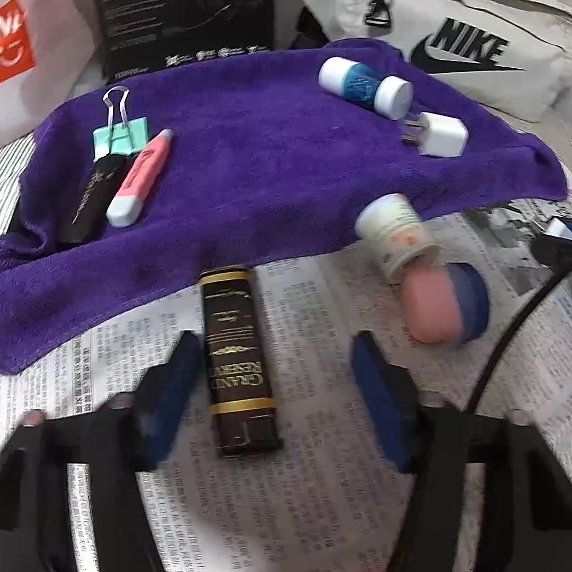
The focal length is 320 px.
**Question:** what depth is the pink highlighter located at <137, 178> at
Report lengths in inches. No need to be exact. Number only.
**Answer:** 7

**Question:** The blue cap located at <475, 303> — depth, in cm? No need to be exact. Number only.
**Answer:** 11

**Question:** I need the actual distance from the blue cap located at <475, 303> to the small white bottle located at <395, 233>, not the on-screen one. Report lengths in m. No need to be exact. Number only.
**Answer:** 0.05

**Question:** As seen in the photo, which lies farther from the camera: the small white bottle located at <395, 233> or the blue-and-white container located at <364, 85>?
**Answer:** blue-and-white container

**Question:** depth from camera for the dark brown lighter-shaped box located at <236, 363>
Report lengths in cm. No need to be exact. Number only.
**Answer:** 11

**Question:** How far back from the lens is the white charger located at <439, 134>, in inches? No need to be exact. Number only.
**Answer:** 7

